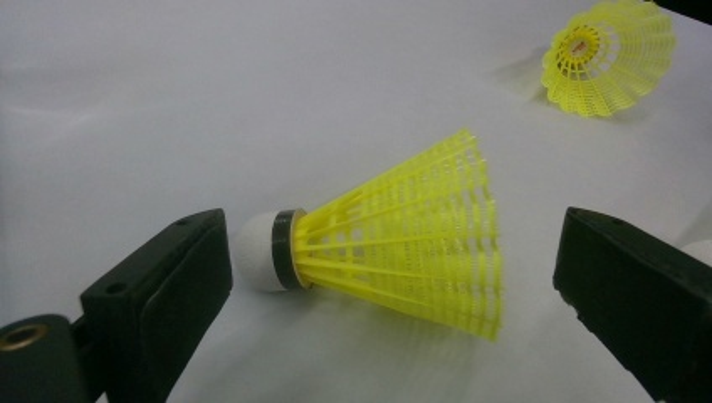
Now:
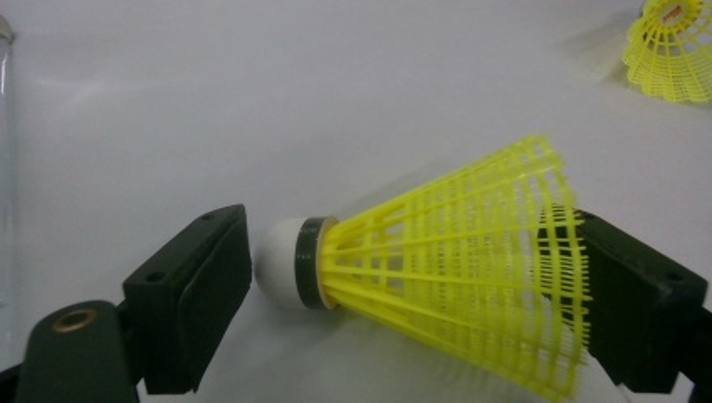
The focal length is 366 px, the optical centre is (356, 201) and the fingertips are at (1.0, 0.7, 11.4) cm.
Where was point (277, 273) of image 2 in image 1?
[256, 259]
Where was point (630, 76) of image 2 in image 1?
[550, 96]
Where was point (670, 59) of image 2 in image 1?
[581, 83]
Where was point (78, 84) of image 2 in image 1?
[66, 112]
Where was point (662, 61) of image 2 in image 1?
[574, 84]
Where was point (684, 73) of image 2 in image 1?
[592, 93]
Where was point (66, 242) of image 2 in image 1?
[54, 249]
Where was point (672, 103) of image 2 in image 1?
[585, 117]
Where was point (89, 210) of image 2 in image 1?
[77, 220]
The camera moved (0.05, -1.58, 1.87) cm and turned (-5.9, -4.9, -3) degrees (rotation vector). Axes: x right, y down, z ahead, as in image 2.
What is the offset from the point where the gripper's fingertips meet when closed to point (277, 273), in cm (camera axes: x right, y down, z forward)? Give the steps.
In image 1: (256, 259)
Lens distortion: small
Without the rotation = (256, 259) rotated by (5.9, 4.9, 3) degrees = (288, 216)
Disparity in y = 216 - 273 = -57 px
Pixels from centre = 216 - 201 = 15 px
Depth = (focal length * move down - pixels from centre * move ahead) / disparity = (366 * (-1.58) - 15 * 1.87) / (-57) = (-578.28 - 28.05) / (-57) = -606.33 / (-57) = 10.6 cm
Right of the camera = (x - centre x) * depth / focal length = (277 - 356) * 10.6 / 366 = -2.3 cm
Down from the camera = (y - centre y) * depth / focal length = (273 - 201) * 10.6 / 366 = 2.1 cm
Offset = (right, down, depth) - fingertips = (-2.3, 2.1, 10.6) - (1.0, 0.7, 11.4) = (-3.3, 1.4, -0.8) cm
Would closing now pinch that exact spot? maybe
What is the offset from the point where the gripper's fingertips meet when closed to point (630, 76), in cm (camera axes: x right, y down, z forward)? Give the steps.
In image 1: (550, 96)
Lens distortion: small
Without the rotation = (550, 96) rotated by (5.9, 4.9, 3) degrees = (607, 59)
Disparity in x = 607 - 630 = -23 px
Pixels from centre = 607 - 356 = 251 px
Depth = (focal length * move right - pixels from centre * move ahead) / disparity = (366 * 0.05 - 251 * 1.87) / (-23) = (18.3 - 469.37) / (-23) = -451.07 / (-23) = 19.6 cm
Right of the camera ≈ 14.9 cm
Down from the camera ≈ -6.8 cm
Offset = (right, down, depth) - fingertips = (14.9, -6.8, 19.6) - (1.0, 0.7, 11.4) = (13.9, -7.5, 8.2) cm
Would closing now pinch that exact spot? no
